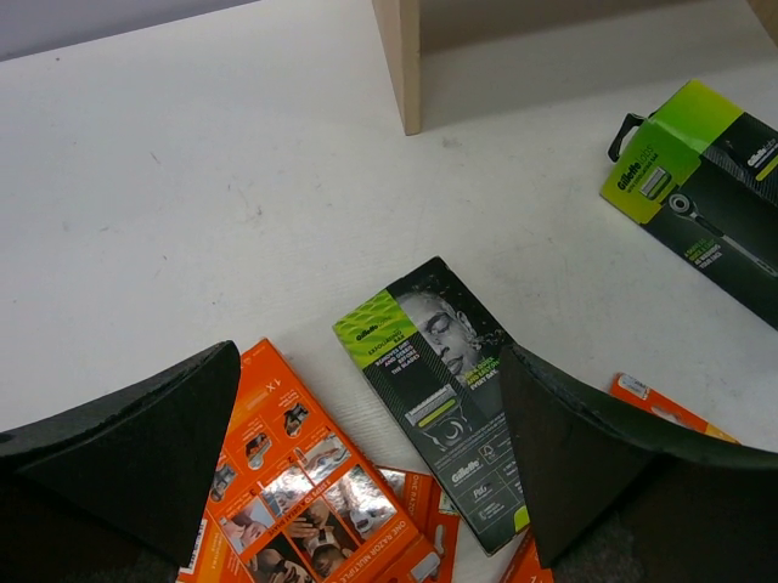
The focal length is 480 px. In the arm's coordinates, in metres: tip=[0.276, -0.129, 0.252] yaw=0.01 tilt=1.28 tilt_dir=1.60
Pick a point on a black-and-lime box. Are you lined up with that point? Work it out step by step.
Black-and-lime box: at (426, 343)
Spot straight below the gripper: (397, 425)
Gap right in the picture ≈ 0.019 m
Gap up in the picture ≈ 0.056 m
Picture right, in the arm's axes = (cos(yaw), sin(yaw)) = (cos(0.01), sin(0.01)) = (1.000, 0.010)
Picture up, in the arm's axes = (-sin(yaw), cos(yaw)) = (-0.010, 1.000)
Move = gap right * picture right + gap up * picture up = 0.019 * (1.000, 0.010) + 0.056 * (-0.010, 1.000) = (0.018, 0.056) m
Target = tip + move = (0.276, -0.129) + (0.018, 0.056) = (0.294, -0.073) m
Distance to move = sqrt(0.018^2 + 0.056^2) = 0.059 m
Lined up (within 0.02 m)? 0.059 >= 0.02, so no
